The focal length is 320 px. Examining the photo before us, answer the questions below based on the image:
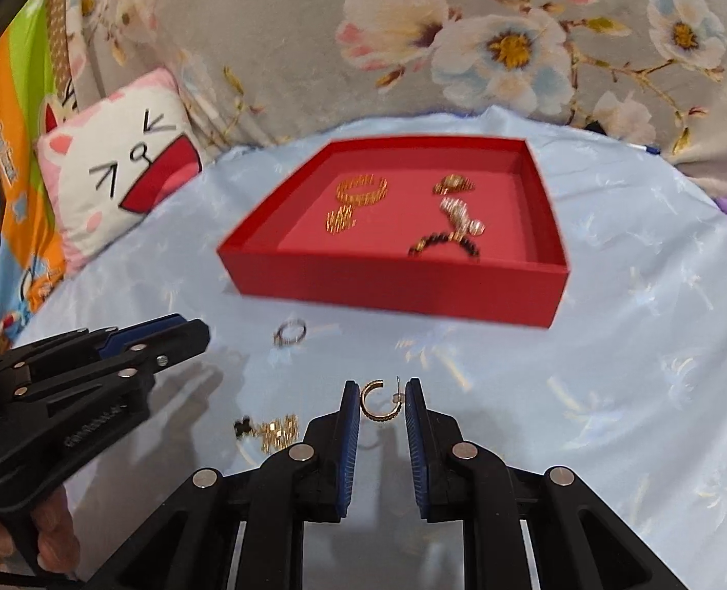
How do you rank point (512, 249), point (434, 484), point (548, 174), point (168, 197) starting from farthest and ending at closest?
point (168, 197) → point (548, 174) → point (512, 249) → point (434, 484)

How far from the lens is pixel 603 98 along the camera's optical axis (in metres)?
0.322

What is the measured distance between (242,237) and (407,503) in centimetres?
22.8

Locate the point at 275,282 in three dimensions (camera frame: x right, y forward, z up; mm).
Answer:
(-65, 227, 10)

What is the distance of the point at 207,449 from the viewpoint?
0.517 ft

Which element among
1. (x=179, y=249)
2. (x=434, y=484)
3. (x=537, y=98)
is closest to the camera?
(x=434, y=484)

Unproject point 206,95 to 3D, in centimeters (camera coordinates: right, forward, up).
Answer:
(-32.8, 50.2, 41.3)

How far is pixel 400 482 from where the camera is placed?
13.1cm

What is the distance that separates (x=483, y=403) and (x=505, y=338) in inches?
1.87

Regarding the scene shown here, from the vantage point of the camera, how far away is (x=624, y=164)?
0.284 m

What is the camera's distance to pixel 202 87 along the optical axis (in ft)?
1.600

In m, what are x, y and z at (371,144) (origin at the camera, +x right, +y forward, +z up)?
(0.007, 0.366, 0.189)

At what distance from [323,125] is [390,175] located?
0.837 ft

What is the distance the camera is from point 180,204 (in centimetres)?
46.4

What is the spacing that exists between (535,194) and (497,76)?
0.940 feet

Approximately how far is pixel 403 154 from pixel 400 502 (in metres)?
0.362

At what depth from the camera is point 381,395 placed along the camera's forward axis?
16.9 cm

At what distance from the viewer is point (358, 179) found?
371 millimetres

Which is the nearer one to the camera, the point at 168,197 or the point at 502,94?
the point at 502,94

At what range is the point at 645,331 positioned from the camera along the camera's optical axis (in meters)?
0.155

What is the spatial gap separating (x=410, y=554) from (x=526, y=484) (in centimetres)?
8.1

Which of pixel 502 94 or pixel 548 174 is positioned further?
pixel 502 94

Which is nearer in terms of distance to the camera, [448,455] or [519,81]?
[448,455]
